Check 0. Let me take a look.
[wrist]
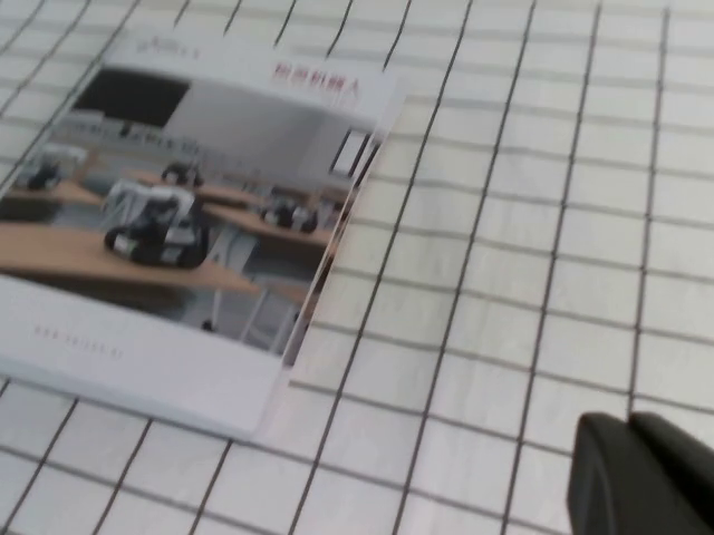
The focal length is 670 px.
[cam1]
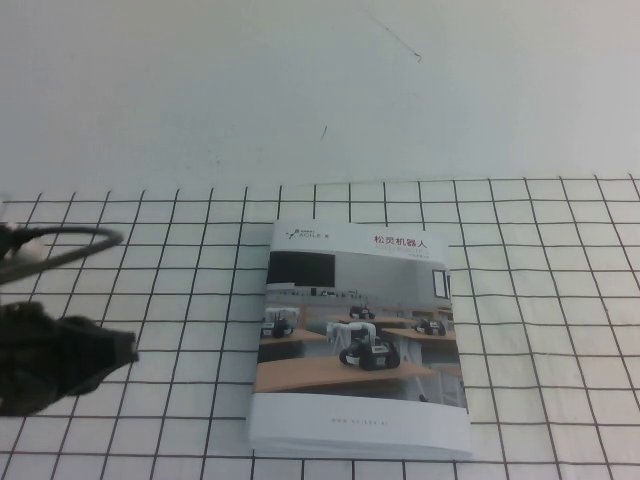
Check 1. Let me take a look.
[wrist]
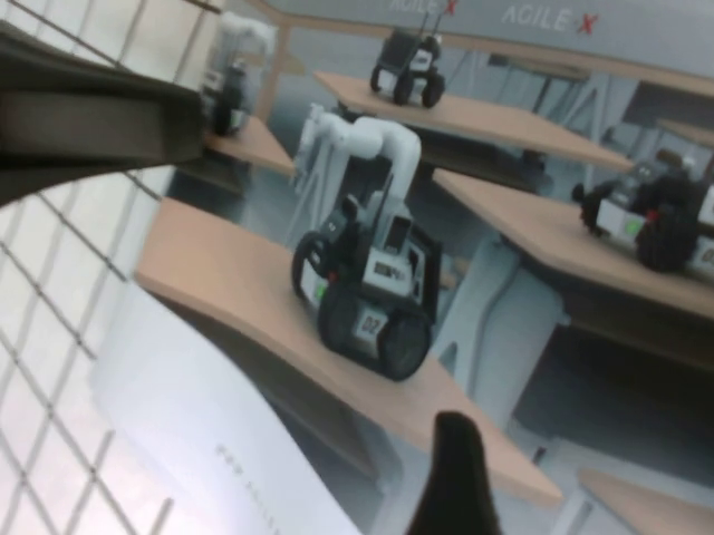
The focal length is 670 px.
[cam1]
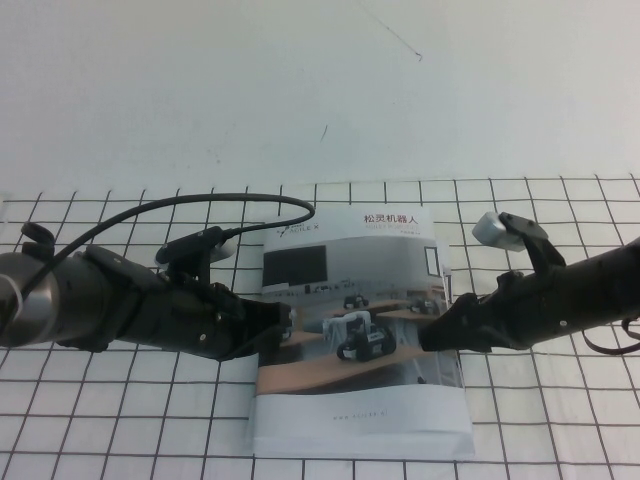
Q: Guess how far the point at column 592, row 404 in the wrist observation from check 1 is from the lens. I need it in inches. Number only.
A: 5.9
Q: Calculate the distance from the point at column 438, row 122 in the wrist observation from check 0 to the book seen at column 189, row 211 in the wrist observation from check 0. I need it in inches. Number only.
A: 6.9
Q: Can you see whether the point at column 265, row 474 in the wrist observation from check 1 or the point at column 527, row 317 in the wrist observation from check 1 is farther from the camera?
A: point at column 265, row 474 in the wrist observation from check 1
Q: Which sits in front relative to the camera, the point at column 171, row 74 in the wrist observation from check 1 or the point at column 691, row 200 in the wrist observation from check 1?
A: point at column 691, row 200 in the wrist observation from check 1
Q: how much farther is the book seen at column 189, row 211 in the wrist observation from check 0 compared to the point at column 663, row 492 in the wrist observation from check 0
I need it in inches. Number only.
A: 12.9
